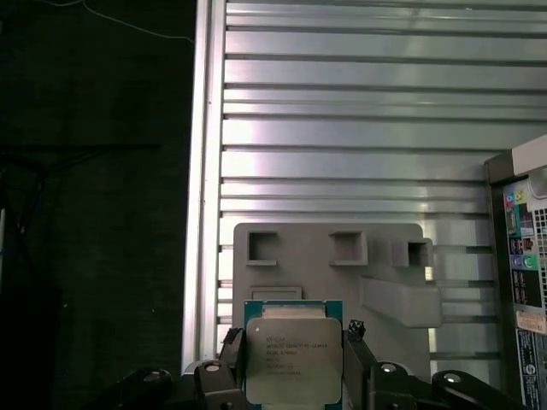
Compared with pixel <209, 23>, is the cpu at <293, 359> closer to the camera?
yes
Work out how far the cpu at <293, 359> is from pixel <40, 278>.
133.5 cm
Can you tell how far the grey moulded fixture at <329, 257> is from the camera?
38.2 cm
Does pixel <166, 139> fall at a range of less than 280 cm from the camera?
yes
